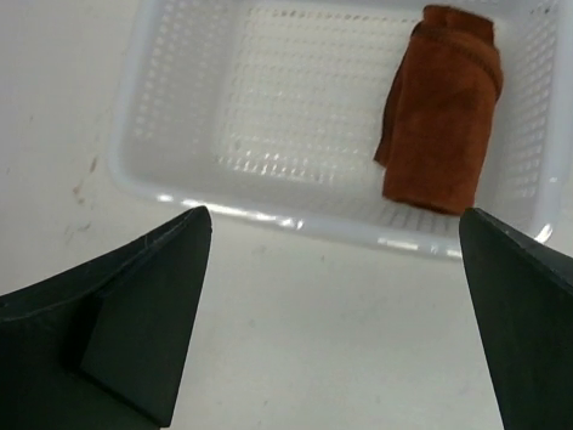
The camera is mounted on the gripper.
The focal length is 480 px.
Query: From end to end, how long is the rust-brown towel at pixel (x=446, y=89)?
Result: Around 6.5 inches
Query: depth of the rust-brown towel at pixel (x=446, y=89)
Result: Around 14.9 inches
